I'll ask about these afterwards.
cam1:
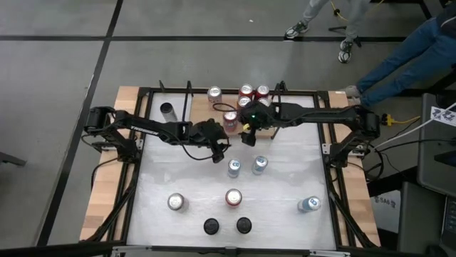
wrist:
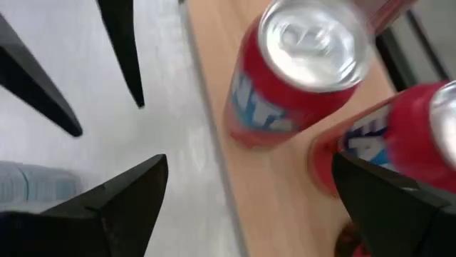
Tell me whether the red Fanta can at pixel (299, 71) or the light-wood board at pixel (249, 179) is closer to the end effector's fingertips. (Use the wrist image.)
the red Fanta can
